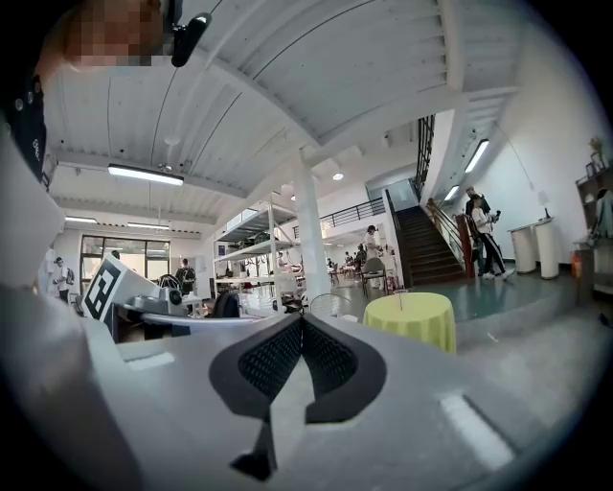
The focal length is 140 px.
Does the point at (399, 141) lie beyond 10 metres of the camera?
Nope.

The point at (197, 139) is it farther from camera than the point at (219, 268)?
Nope.

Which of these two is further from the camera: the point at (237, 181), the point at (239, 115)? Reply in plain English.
The point at (237, 181) lies farther out.

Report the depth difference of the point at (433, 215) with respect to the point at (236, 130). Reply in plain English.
2.26 metres, approximately.

